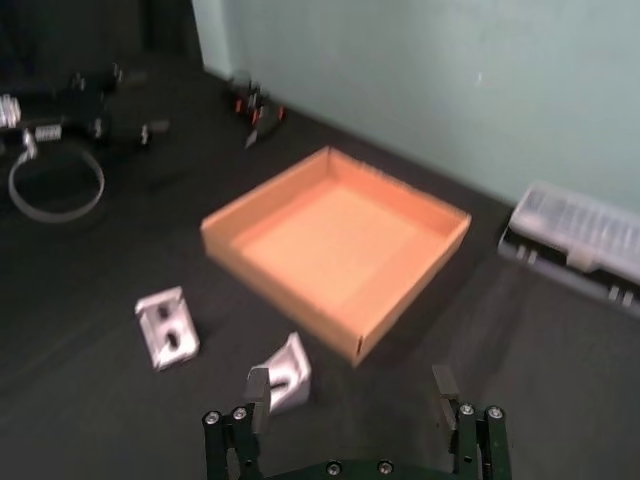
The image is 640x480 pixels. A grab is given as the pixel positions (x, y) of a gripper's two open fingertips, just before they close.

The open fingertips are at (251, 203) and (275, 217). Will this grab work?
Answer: Yes

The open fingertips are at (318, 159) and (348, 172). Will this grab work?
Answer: No

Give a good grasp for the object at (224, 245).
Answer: [[385, 291], [423, 316]]

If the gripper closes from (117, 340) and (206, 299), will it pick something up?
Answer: Yes

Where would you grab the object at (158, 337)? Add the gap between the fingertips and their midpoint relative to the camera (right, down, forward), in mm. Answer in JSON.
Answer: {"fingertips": [[134, 339], [198, 313]], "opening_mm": 54, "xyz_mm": [-129, 73, 335]}

